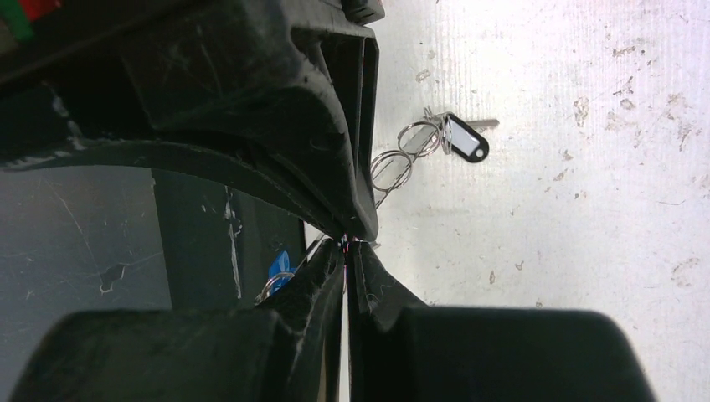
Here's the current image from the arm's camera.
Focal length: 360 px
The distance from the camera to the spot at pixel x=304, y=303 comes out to 80 mm.
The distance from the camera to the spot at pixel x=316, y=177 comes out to 101 mm.
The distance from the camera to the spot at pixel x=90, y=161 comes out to 66 mm.
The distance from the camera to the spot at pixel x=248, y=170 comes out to 94 mm.
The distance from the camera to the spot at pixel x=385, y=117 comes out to 295 mm.
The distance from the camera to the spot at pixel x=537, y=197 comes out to 289 mm.
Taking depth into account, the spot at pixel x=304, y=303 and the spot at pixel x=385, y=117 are 236 mm apart.
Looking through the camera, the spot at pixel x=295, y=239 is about 321 mm away.
